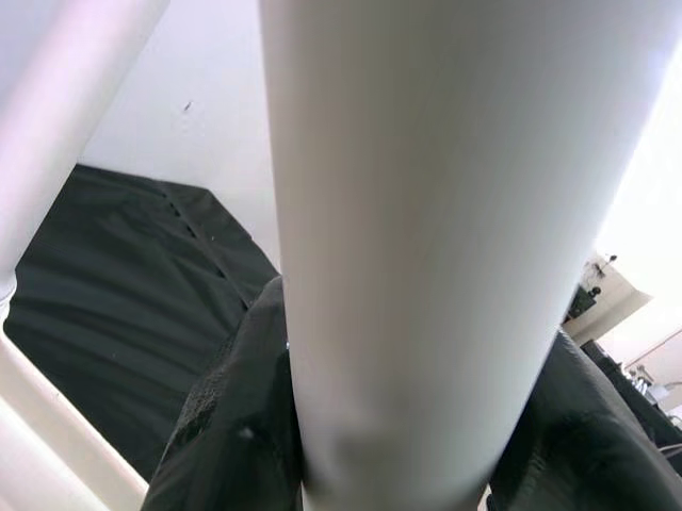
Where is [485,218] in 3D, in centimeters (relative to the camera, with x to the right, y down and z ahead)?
(1.7, -0.4, 5.2)

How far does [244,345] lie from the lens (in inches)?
2.66

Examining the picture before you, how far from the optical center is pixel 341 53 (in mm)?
47

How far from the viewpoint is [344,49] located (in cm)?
4.6

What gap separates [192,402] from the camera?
0.201 ft

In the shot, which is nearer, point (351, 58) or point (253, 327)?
point (351, 58)

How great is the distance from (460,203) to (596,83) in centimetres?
1.9

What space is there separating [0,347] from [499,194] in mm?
357

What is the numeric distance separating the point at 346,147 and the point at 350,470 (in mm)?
43

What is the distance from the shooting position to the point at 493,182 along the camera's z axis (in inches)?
1.98

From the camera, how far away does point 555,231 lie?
5.5cm

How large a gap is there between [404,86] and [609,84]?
23 millimetres

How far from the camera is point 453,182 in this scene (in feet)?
0.16

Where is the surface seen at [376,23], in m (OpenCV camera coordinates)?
(0.003, -0.024, 0.045)

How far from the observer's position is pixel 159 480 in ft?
0.18

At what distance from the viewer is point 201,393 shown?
62 mm

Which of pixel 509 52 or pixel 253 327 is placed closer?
pixel 509 52

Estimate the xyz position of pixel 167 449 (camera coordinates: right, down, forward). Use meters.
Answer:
(-0.024, 0.026, 0.058)

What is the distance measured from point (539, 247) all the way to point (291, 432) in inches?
1.64
